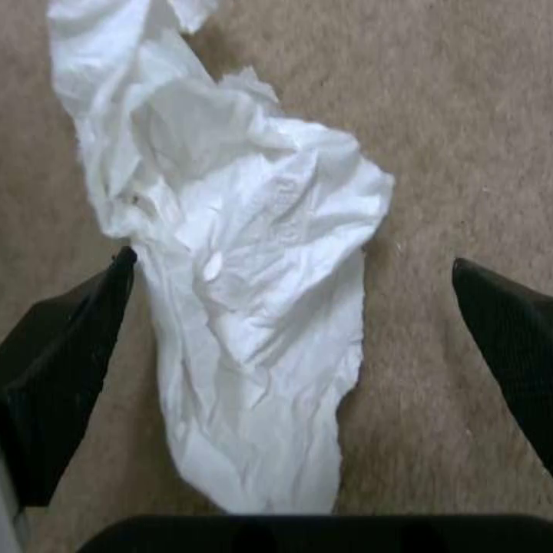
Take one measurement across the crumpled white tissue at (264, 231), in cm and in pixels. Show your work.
Physical size ≈ 8.4 cm
Opposite edges: (143, 271), (391, 191)
Size in pixels = √((391 - 143)² + (271 - 191)²) = 261 px
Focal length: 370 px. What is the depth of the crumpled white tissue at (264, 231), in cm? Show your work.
Depth = focal length × physical size / size in pixels = 370 × 8.4 / 261 = 11.9 cm
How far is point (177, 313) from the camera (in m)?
0.11
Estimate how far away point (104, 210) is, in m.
0.12
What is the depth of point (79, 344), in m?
0.09
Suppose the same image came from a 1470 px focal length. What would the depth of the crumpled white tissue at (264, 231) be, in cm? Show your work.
Depth = focal length × physical size / size in pixels = 1470 × 8.4 / 261 = 47.3 cm
